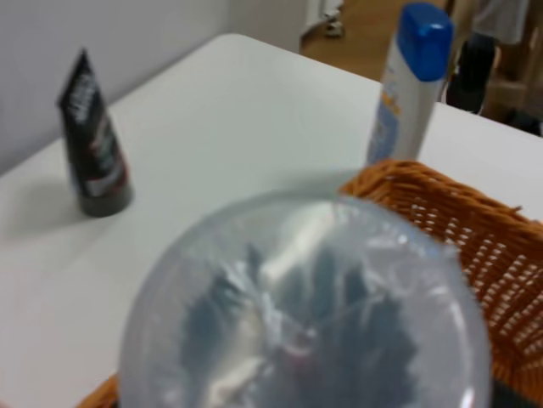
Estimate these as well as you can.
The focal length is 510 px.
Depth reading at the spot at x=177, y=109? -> approximately 62.5 cm
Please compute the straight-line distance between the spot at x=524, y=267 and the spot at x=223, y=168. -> approximately 30.4 cm
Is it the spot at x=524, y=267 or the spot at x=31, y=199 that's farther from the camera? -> the spot at x=31, y=199
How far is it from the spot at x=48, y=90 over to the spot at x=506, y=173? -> approximately 50.5 cm
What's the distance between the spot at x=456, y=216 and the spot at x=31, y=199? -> approximately 39.2 cm
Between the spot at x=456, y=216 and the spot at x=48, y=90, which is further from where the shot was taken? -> the spot at x=48, y=90
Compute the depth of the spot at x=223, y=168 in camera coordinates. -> approximately 55.2 cm
